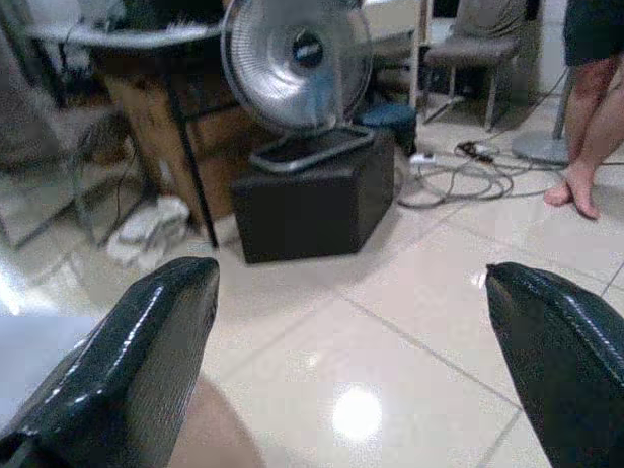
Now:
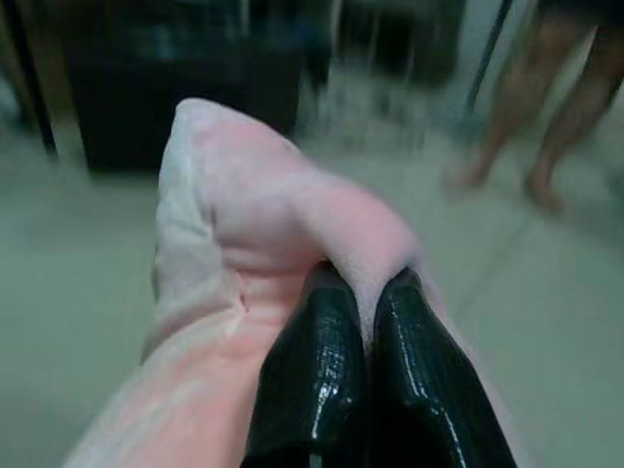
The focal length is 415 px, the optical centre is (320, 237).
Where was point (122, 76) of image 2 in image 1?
[265, 191]
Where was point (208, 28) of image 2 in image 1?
[318, 136]
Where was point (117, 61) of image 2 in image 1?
[261, 182]
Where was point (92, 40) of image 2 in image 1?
[241, 166]
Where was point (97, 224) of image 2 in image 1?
[258, 302]
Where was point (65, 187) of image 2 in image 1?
[230, 274]
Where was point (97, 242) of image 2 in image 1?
[261, 316]
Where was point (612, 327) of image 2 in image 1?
out of view
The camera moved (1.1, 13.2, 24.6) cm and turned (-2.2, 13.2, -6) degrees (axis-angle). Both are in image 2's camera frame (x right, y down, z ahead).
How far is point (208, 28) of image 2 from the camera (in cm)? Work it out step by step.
In image 1: (318, 136)
Lens distortion: small
Without the rotation = (318, 136) rotated by (2.2, -13.2, 6) degrees = (232, 111)
Parallax in y = 111 − 28 = 83 px
Pixels from centre = 111 − 237 = -126 px
Depth = (focal length × move down − pixels from centre × move ahead) / parallax = (415 × 13.2 − (-126) × 24.6) / 83 = (5478 − (-3099.6)) / 83 = 8577.6 / 83 = 103.3 cm
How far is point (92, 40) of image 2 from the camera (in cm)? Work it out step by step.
In image 1: (241, 166)
Lens distortion: small
Without the rotation = (241, 166) rotated by (2.2, -13.2, 6) degrees = (144, 130)
Parallax in y = 130 − 40 = 90 px
Pixels from centre = 130 − 237 = -107 px
Depth = (focal length × move down − pixels from centre × move ahead) / parallax = (415 × 13.2 − (-107) × 24.6) / 90 = (5478 − (-2632.2)) / 90 = 8110.2 / 90 = 90.1 cm
